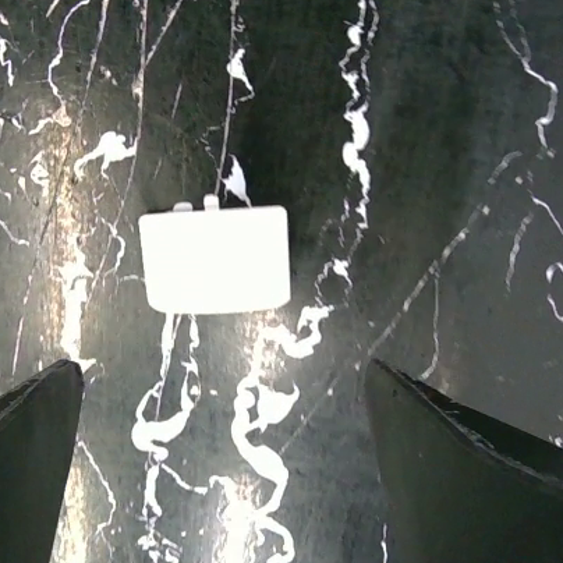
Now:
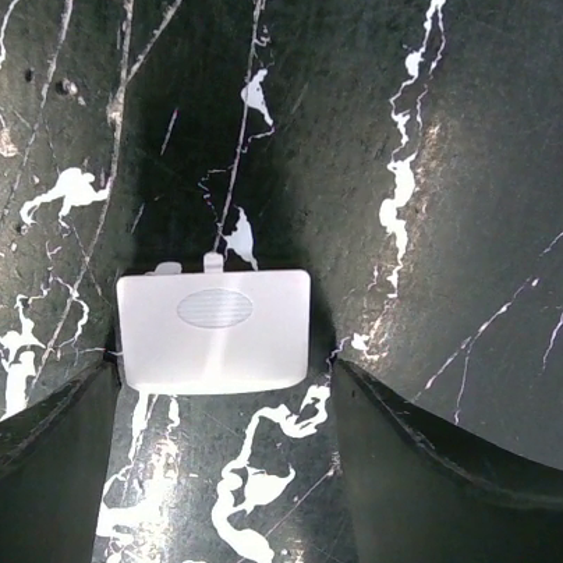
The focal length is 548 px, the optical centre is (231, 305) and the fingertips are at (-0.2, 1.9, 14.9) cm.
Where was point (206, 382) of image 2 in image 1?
[209, 304]
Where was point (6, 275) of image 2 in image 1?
[64, 218]
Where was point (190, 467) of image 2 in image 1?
[210, 384]
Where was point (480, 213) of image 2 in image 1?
[429, 151]
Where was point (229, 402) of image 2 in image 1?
[237, 322]
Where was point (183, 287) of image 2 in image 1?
[188, 223]
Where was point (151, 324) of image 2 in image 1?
[165, 254]
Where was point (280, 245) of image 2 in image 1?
[267, 186]
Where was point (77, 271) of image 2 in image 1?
[115, 212]
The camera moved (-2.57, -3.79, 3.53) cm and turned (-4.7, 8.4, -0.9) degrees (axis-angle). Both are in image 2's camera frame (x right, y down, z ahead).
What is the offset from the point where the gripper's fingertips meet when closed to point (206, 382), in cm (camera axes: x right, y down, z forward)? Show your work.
In image 1: (209, 304)
Lens distortion: small
With the camera's turn undone = (209, 304) rotated by (4.7, -8.4, 0.9) degrees = (128, 257)
Disparity in y = 257 − 382 = -125 px
Pixels from centre = 257 − 305 = -48 px
Depth = (focal length × move down − pixels from centre × move ahead) / disparity = (548 × (-3.79) − (-48) × 3.53) / (-125) = (-2076.92 − (-169.44)) / (-125) = -1907.48 / (-125) = 15.3 cm
Right of the camera = (x − centre x) × depth / focal length = (206 − 231) × 15.3 / 548 = -0.7 cm
Down from the camera = (y − centre y) × depth / focal length = (382 − 305) × 15.3 / 548 = 2.1 cm
Offset = (right, down, depth) − fingertips = (-0.7, 2.1, 15.3) − (-0.2, 1.9, 14.9) = (-0.5, 0.2, 0.4) cm
If I closed now, would that point be between the fingertips? yes
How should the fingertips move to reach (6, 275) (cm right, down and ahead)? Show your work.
In image 1: (64, 218)
Lens distortion: small
With the camera's turn undone = (64, 218) rotated by (4.7, -8.4, 0.9) degrees = (-31, 161)
Disparity in y = 161 − 275 = -114 px
Pixels from centre = 161 − 305 = -144 px
Depth = (focal length × move down − pixels from centre × move ahead) / disparity = (548 × (-3.79) − (-144) × 3.53) / (-114) = (-2076.92 − (-508.32)) / (-114) = -1568.6 / (-114) = 13.8 cm
Right of the camera = (x − centre x) × depth / focal length = (6 − 231) × 13.8 / 548 = -5.7 cm
Down from the camera = (y − centre y) × depth / focal length = (275 − 305) × 13.8 / 548 = -0.8 cm
Offset = (right, down, depth) − fingertips = (-5.7, -0.8, 13.8) − (-0.2, 1.9, 14.9) = (-5.5, -2.7, -1.1) cm
If I closed now, would that point be between the fingertips? no
